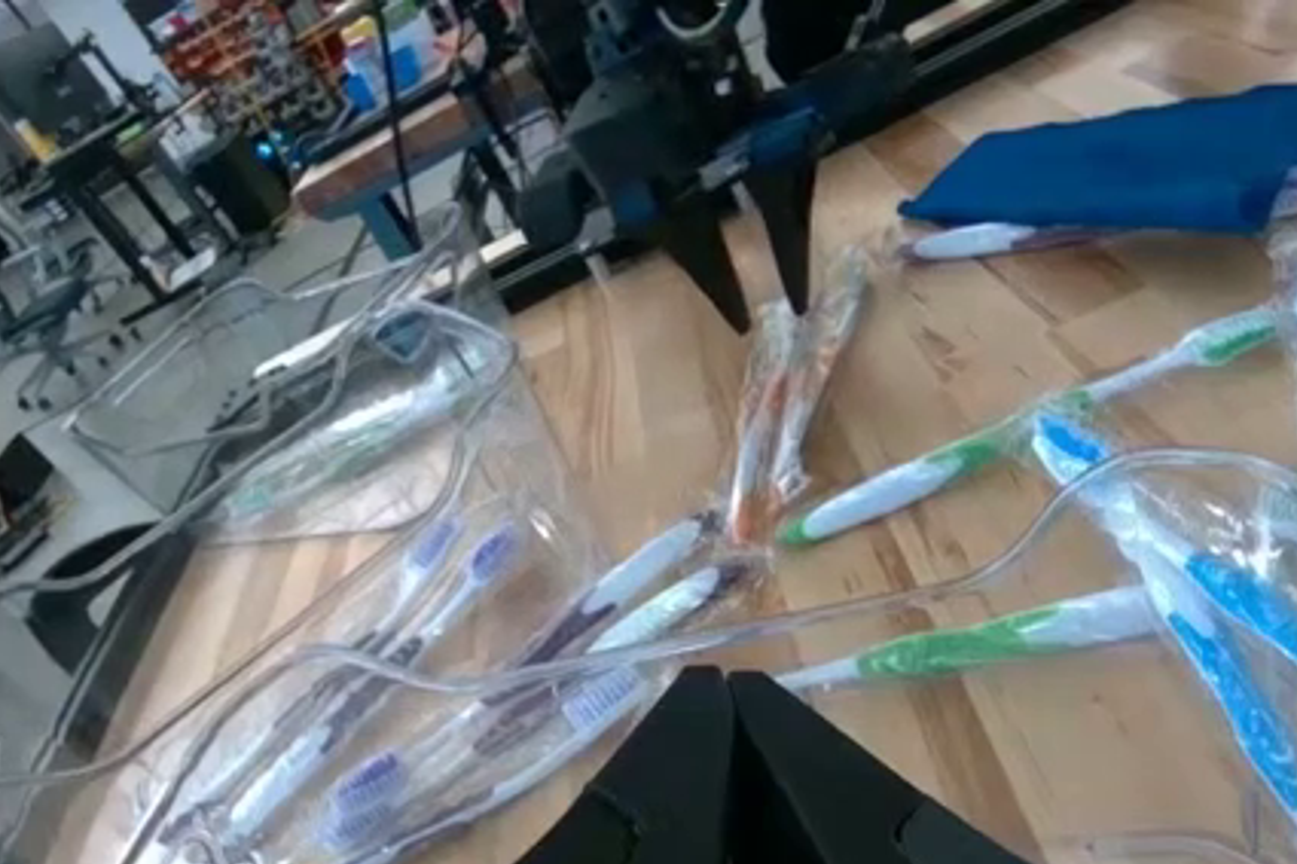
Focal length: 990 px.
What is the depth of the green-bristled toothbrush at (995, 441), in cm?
34.8
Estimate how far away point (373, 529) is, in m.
0.558
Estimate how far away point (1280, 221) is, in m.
0.384
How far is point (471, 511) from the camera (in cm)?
50.7
